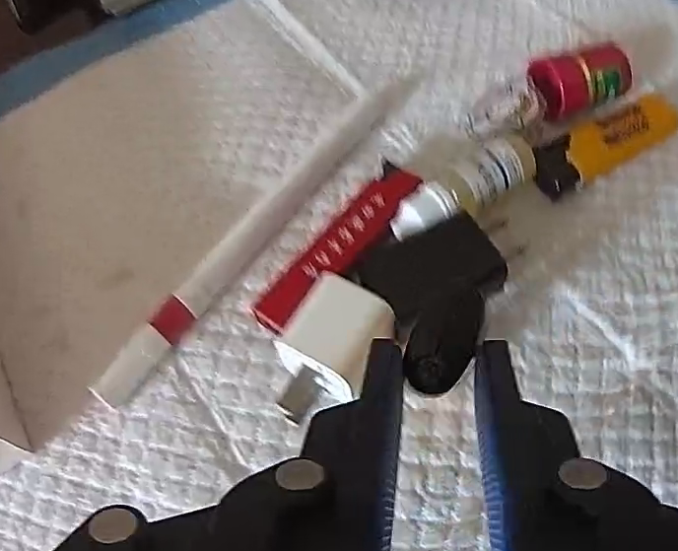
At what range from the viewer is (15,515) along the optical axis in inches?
6.99

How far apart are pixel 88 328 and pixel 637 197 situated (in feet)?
0.72

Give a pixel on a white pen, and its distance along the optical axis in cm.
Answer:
(235, 247), 21.4 cm

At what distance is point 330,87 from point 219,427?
0.15 metres

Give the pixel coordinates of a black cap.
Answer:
(436, 355)

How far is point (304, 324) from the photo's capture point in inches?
7.04

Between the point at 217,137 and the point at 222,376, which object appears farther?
the point at 217,137

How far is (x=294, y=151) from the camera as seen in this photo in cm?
24.2

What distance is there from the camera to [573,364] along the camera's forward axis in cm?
19.2

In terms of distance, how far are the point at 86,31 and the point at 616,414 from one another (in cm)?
31.7

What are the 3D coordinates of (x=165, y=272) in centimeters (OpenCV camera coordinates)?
(-6.5, 0.0, 22.1)

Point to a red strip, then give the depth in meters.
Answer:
(334, 251), 0.208 meters

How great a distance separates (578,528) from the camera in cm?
7.0

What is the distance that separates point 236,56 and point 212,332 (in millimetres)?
143

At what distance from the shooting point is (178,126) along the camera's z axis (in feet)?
0.84

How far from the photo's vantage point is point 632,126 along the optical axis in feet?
0.75

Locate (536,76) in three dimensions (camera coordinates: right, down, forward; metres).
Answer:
(0.083, -0.084, 0.239)

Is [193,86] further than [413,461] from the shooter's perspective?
Yes

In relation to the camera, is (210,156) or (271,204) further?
(210,156)

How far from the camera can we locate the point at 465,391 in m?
0.19
